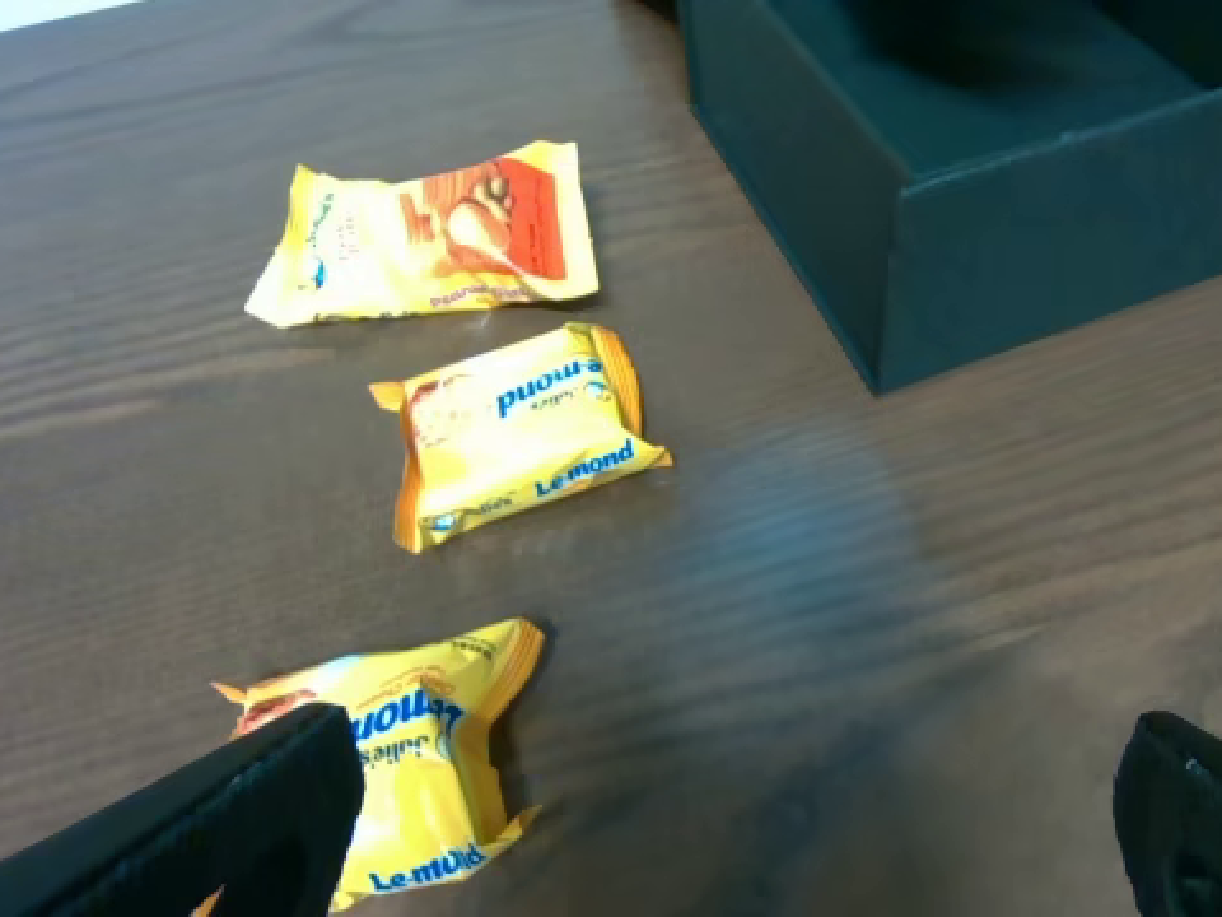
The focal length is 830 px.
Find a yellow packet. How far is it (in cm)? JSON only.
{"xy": [462, 240], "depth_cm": 28.0}
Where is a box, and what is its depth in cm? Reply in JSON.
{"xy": [1017, 161], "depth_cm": 20.3}
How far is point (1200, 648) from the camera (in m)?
0.207
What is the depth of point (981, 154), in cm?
32.6
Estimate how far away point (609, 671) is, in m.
0.215
